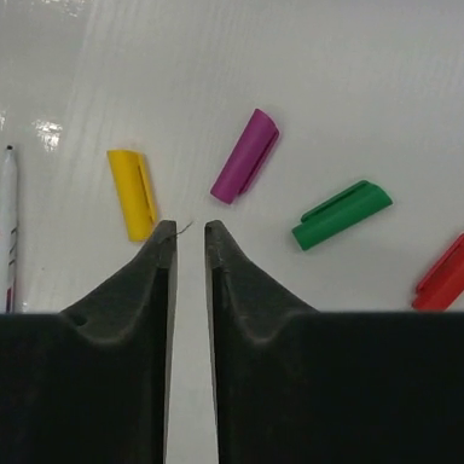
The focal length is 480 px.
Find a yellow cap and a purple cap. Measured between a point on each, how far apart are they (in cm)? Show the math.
Yellow cap: at (132, 195), depth ≈ 20.8 cm
Purple cap: at (245, 155), depth ≈ 20.3 cm
Gap across the image ≈ 5.2 cm
Depth gap = 20.8 - 20.3 = 0.5 cm
Total distance = sqrt(gap across the image^2 + depth gap^2) = sqrt(5.2^2 + 0.5^2) = 5.2 cm
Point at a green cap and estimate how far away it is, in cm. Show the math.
Location: (340, 215)
Edge pixels: (294, 237), (383, 188)
Apparent span = sqrt((383 - 294)^2 + (237 - 188)^2) = 102 px
Physical span ≈ 4.1 cm
Depth = focal length * physical span / apparent span = 480 * 4.1 / 102 = 19.3 cm
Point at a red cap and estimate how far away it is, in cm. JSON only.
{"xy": [456, 271], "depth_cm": 19.1}
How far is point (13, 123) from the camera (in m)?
0.224
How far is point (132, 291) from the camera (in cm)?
8.9
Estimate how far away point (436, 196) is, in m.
0.200
